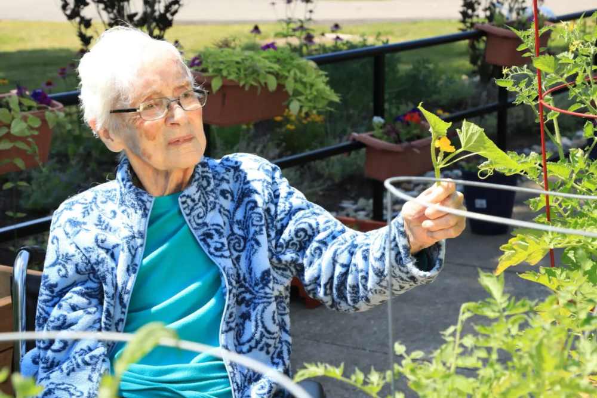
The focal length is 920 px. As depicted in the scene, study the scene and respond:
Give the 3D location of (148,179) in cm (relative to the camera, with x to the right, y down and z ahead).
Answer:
(-34, -4, 211)

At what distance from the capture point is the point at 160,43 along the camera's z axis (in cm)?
205

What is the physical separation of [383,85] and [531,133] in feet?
8.01

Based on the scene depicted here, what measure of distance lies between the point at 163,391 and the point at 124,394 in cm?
8

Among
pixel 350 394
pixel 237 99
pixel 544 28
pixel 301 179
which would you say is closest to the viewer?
pixel 544 28

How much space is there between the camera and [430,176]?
19.3ft

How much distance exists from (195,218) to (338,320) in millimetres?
1821

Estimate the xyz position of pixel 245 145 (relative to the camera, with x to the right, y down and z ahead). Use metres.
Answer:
(-0.33, -0.33, 5.61)

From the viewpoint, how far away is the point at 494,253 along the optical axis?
4.44 metres

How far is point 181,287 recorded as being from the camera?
79.0 inches

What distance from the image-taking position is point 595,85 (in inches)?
67.9

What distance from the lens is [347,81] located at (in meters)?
6.64

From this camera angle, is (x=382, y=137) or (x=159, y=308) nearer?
(x=159, y=308)

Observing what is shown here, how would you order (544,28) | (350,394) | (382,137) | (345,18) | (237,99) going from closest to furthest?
(544,28)
(350,394)
(237,99)
(382,137)
(345,18)

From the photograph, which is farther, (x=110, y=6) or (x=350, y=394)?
(x=110, y=6)

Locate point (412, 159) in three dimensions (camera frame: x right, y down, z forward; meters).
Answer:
(0.57, -0.20, 4.63)

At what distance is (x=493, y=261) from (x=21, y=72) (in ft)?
20.8

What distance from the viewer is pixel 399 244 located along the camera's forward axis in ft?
5.73

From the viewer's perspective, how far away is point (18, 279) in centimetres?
206

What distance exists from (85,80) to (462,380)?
143 cm

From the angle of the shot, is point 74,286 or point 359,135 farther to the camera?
point 359,135

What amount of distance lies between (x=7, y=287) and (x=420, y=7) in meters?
12.5

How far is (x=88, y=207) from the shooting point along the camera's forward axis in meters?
2.05
